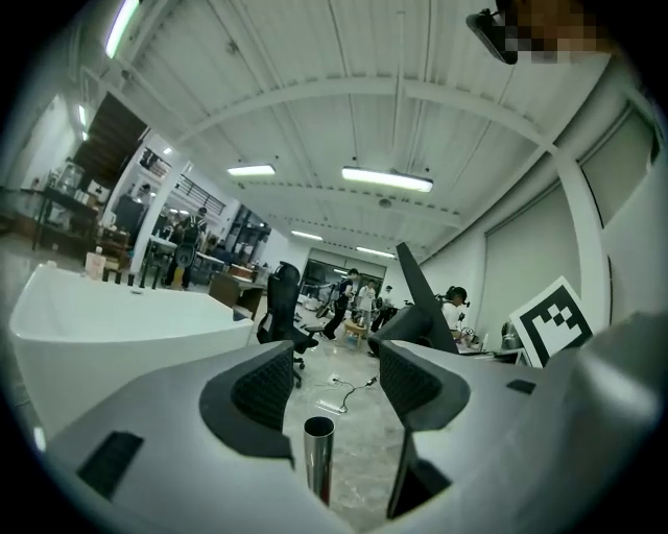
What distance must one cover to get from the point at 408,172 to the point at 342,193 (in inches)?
52.43

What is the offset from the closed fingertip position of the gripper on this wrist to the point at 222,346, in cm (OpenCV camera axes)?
(-76.2, 50.0, 73.7)

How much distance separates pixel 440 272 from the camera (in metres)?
3.26

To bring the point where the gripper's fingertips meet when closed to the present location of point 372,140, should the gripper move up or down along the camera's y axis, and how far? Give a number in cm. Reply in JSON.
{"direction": "up", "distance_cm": 158.3}

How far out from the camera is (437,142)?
1.33 metres

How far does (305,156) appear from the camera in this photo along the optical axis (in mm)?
2240

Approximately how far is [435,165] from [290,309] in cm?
238.2

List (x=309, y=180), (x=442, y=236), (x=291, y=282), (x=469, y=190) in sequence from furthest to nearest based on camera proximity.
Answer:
(x=442, y=236)
(x=309, y=180)
(x=469, y=190)
(x=291, y=282)

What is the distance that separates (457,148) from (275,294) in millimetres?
2536

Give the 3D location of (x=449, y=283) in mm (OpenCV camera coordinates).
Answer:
(2244, 384, 2736)

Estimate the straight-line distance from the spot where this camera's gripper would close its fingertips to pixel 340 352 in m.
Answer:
2.90

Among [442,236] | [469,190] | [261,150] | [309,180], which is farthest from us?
[442,236]

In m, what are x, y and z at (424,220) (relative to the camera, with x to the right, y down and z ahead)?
(1.807, -0.892, 2.941)

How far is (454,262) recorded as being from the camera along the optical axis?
107.45 inches

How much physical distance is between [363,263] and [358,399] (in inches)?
150.23

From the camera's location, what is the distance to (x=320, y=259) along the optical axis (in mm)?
4902

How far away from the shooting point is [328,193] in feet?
9.91

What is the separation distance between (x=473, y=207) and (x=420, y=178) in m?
1.27

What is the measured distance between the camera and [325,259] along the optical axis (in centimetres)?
490.2

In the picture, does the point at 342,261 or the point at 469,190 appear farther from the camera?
the point at 342,261

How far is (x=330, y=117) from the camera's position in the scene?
1.46 meters

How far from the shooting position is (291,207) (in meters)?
4.21

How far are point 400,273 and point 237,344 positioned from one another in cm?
438.5

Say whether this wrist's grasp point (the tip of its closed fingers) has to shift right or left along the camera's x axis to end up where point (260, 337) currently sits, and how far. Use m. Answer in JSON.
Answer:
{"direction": "left", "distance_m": 0.722}

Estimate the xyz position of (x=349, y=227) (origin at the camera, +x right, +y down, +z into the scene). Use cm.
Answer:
(38.1, -106.7, 457.9)
